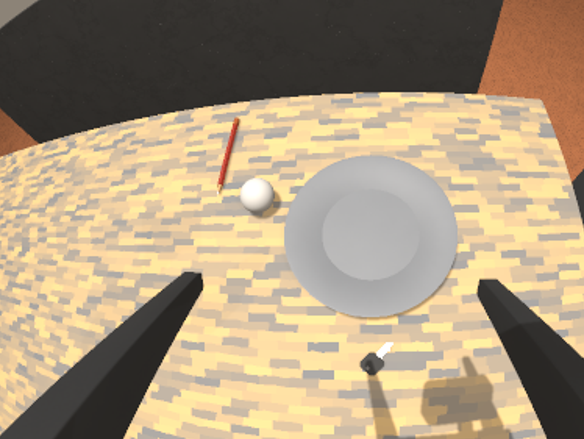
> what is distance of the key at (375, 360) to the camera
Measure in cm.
About 31.9 centimeters.
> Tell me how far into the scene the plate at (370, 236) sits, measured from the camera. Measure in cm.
About 37.5 centimeters.
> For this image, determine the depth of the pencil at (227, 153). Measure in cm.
About 46.7 centimeters.
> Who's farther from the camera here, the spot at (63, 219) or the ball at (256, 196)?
The spot at (63, 219).
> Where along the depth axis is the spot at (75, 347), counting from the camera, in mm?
About 409 millimeters.
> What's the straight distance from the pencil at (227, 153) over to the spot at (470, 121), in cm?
About 35.0 centimeters.
